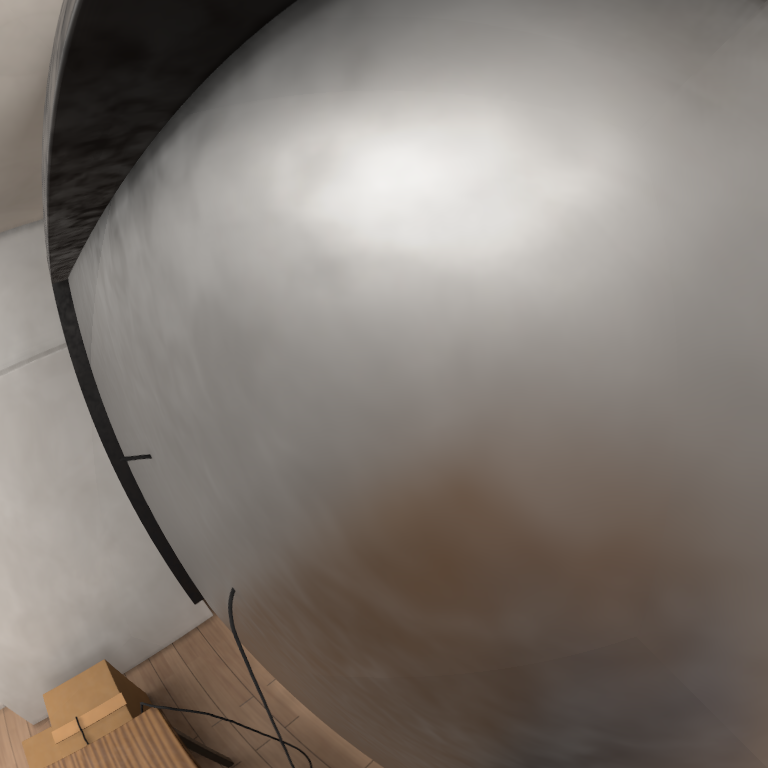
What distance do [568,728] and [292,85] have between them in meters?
0.307

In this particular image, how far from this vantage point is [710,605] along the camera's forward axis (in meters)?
0.062

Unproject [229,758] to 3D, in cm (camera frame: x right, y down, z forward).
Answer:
(-79.4, 192.5, 110.3)

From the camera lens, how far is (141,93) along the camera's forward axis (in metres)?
0.107

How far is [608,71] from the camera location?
4.4 cm

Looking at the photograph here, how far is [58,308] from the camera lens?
3.440 ft

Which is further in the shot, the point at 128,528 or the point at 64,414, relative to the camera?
the point at 128,528

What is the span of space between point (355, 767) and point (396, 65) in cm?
222.6

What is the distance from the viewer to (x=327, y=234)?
0.106 meters

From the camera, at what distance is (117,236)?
0.281 m

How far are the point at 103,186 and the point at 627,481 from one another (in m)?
0.380

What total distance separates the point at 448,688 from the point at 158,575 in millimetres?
2260

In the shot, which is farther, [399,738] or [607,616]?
[399,738]

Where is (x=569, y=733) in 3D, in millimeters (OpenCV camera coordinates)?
(101, 190, 121)

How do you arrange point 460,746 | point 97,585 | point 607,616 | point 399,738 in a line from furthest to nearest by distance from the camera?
point 97,585
point 399,738
point 460,746
point 607,616

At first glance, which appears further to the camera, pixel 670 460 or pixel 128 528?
pixel 128 528

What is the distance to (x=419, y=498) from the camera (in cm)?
12.4

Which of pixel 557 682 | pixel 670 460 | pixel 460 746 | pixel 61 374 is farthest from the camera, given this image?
pixel 61 374

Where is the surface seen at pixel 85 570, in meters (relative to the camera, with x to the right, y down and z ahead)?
(-1.583, 0.989, 1.359)

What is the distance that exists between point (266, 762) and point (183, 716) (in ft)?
1.909

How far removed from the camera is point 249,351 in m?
0.164

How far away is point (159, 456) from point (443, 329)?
21.57 inches

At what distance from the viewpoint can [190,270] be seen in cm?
18.1
